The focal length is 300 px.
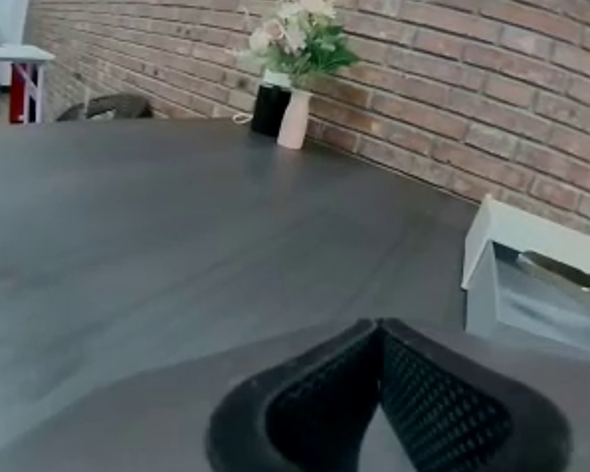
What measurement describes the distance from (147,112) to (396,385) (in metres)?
1.333

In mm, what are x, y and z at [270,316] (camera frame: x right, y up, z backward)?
(-19, -60, -233)

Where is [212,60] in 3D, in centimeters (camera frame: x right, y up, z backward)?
(-30.3, 56.9, -91.2)

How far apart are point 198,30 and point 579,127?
3.909 feet

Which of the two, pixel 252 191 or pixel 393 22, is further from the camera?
pixel 393 22

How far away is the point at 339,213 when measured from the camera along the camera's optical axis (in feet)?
1.369

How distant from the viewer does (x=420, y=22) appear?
1.731 ft

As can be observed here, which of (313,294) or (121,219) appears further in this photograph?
(121,219)

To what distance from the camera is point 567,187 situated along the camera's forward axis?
472 millimetres

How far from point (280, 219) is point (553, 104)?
1.978ft

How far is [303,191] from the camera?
1.502 feet

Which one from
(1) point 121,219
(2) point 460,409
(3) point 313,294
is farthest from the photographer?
(1) point 121,219

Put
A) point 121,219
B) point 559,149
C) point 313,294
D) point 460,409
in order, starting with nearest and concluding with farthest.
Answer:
point 460,409 < point 313,294 < point 121,219 < point 559,149

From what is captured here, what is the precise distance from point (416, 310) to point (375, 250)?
100 millimetres

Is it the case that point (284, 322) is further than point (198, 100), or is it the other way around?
point (198, 100)

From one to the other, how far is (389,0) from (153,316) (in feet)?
2.499

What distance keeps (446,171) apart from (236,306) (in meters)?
0.578

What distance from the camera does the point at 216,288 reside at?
24.8 cm

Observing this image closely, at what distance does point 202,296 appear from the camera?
0.779 feet

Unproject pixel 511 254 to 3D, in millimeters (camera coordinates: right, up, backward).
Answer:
(221, -29, -263)

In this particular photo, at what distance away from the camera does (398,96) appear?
24.35 inches

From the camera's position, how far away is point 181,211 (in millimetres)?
335

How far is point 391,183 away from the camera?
1.960ft
